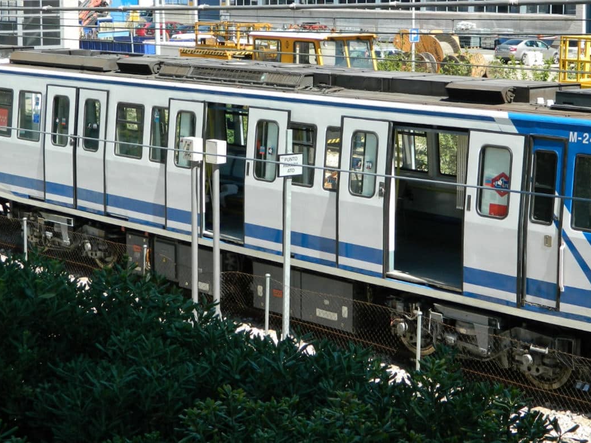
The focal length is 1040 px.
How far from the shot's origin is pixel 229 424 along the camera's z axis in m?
5.21

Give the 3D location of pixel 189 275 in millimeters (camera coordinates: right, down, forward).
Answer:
(-1514, 770, 14973)

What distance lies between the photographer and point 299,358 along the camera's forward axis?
6080 millimetres

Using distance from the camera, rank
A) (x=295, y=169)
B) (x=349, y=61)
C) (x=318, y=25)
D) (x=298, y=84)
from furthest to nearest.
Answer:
(x=318, y=25)
(x=349, y=61)
(x=298, y=84)
(x=295, y=169)

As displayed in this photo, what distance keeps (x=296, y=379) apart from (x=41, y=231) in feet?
41.0

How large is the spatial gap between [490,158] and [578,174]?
1.13m

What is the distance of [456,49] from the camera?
41.7 meters

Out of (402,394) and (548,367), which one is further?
(548,367)

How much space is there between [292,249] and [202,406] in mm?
8065

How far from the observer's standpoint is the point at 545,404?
11.0 m

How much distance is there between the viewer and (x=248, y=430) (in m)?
5.17

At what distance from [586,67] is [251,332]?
740 inches

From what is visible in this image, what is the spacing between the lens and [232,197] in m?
16.2

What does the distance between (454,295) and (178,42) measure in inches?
1469

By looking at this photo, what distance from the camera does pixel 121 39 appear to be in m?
52.8

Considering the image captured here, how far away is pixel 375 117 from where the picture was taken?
39.7 ft

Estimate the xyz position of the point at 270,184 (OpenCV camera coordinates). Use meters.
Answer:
(-0.33, -0.47, 13.34)

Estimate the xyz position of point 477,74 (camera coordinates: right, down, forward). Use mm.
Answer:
(5832, -4714, 33092)

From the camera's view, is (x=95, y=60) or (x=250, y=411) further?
(x=95, y=60)

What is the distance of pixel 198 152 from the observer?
453 inches

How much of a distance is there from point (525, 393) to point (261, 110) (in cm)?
498

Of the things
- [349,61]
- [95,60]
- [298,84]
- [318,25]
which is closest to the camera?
[298,84]

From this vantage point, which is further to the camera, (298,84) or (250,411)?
(298,84)
